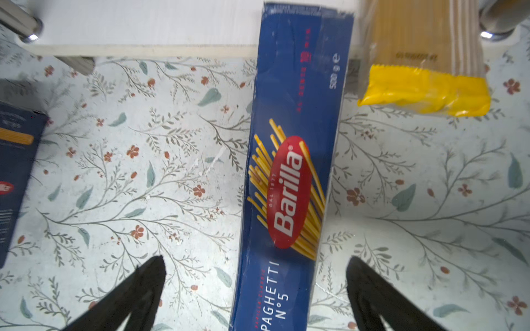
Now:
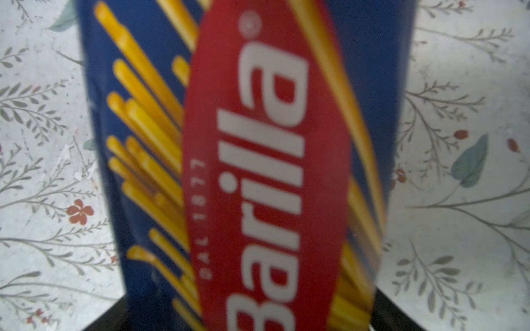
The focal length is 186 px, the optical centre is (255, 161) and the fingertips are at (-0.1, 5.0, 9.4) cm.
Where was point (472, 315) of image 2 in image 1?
[397, 283]
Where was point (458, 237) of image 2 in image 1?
[392, 238]
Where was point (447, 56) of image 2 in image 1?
[395, 139]
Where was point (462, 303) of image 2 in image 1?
[391, 275]
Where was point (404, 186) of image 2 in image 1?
[363, 204]
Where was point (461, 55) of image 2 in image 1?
[404, 139]
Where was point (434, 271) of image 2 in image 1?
[376, 253]
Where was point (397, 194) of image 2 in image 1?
[359, 208]
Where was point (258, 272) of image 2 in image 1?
[285, 206]
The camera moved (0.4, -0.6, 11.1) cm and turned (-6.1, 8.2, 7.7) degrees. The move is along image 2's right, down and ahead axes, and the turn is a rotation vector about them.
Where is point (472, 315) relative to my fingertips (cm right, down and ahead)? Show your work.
Same point in image 1: (397, 283)
Lens distortion: small
Without the rotation = (397, 283) rotated by (6.1, -8.2, -7.7) degrees = (364, 232)
Shift in x = 364 − 472 = -108 px
Pixels from centre = 364 − 255 = 109 px
Depth = (focal length × move right − pixels from centre × move ahead) ÷ shift = (186 × 0.4 − 109 × 11.1) ÷ (-108) = (74.4 − 1209.9) ÷ (-108) = -1135.5 ÷ (-108) = 10.5 cm
Right of the camera ≈ 12.3 cm
Down from the camera ≈ 8.1 cm
Offset = (right, down, depth) − fingertips = (12.3, 8.1, 10.5) − (-0.1, 5.0, 9.4) = (12.4, 3.1, 1.1) cm
Between the fingers? no
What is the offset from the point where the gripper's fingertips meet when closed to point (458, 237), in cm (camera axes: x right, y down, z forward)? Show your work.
Same point in image 1: (392, 238)
Lens distortion: small
Without the rotation = (392, 238) rotated by (6.1, -8.2, -7.7) degrees = (358, 195)
Shift in x = 358 − 458 = -100 px
Pixels from centre = 358 − 255 = 103 px
Depth = (focal length × move right − pixels from centre × move ahead) ÷ shift = (186 × 0.4 − 103 × 11.1) ÷ (-100) = (74.4 − 1143.3) ÷ (-100) = -1068.9 ÷ (-100) = 10.7 cm
Right of the camera ≈ 11.7 cm
Down from the camera ≈ 4.2 cm
Offset = (right, down, depth) − fingertips = (11.7, 4.2, 10.7) − (-0.1, 5.0, 9.4) = (11.8, -0.8, 1.3) cm
Between the fingers? no
